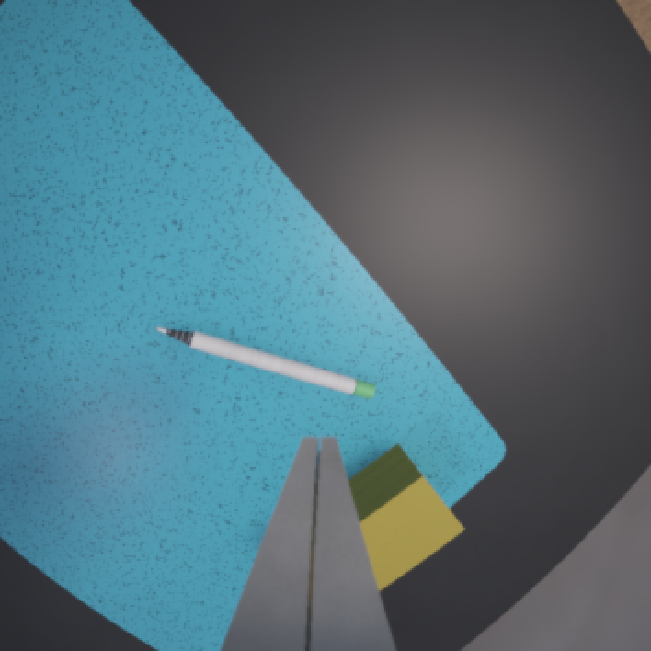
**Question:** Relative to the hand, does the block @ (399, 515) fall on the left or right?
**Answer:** right

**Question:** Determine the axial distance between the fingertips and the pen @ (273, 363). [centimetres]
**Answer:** 10.3 centimetres

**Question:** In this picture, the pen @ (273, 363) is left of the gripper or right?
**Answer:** left

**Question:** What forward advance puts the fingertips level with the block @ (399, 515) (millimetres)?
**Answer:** 57 millimetres

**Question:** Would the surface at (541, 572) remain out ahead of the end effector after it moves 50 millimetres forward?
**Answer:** yes

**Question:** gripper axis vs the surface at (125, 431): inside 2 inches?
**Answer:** no

